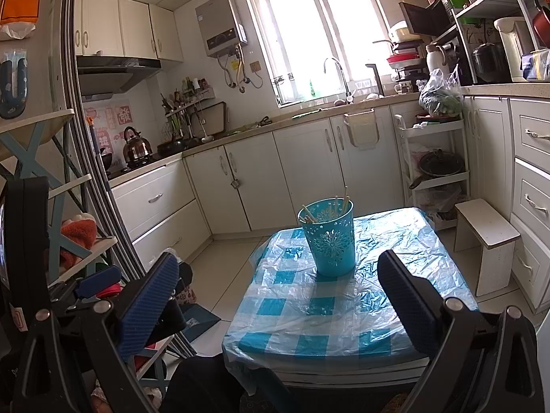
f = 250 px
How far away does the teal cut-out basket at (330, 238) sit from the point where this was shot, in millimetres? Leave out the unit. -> 512
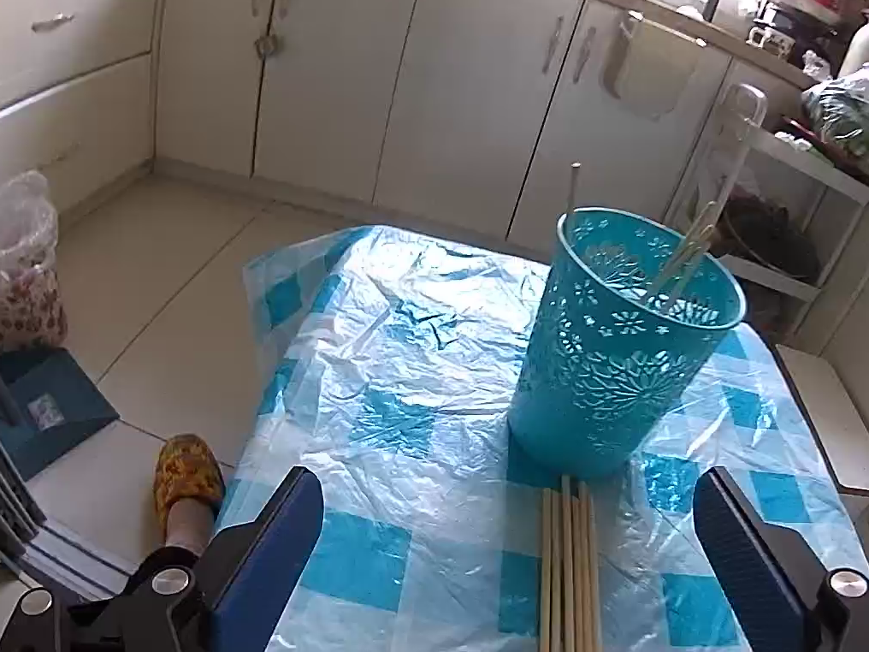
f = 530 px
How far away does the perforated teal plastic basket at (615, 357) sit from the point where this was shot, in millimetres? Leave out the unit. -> 293
